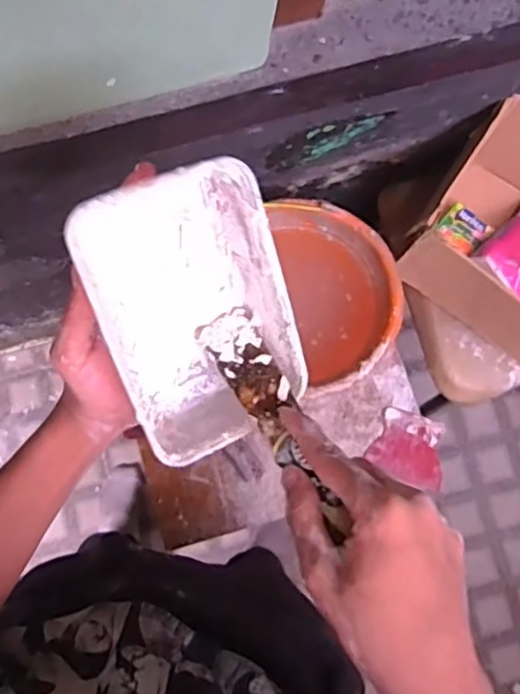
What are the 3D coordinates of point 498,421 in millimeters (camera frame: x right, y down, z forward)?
(540, 167, 1566)

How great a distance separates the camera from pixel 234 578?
0.566 m

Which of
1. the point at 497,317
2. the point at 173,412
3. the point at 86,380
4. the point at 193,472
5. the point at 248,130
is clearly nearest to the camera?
the point at 86,380

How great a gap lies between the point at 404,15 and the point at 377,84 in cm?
7.2

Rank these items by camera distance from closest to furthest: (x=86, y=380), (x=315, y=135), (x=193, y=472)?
(x=86, y=380) < (x=315, y=135) < (x=193, y=472)

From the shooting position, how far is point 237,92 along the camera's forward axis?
0.650m

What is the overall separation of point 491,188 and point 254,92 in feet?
1.874

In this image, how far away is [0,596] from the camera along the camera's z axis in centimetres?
42.8

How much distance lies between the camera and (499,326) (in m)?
0.962

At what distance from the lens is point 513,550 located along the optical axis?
1539 millimetres

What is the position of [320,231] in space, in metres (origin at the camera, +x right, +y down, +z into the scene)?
(0.087, -0.173, 0.970)

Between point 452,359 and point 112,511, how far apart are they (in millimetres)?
818

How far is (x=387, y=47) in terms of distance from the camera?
66.2 cm

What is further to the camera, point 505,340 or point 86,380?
point 505,340

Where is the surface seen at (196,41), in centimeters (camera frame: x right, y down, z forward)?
(-5.8, -27.6, 57.4)

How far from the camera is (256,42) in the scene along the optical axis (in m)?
0.594

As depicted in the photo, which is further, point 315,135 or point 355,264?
point 355,264

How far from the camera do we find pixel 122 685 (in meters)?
0.400

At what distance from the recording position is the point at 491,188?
3.559ft

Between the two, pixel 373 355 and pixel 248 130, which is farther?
pixel 373 355

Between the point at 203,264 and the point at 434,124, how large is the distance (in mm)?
660

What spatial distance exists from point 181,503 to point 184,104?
0.644m

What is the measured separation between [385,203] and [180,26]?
0.634 meters
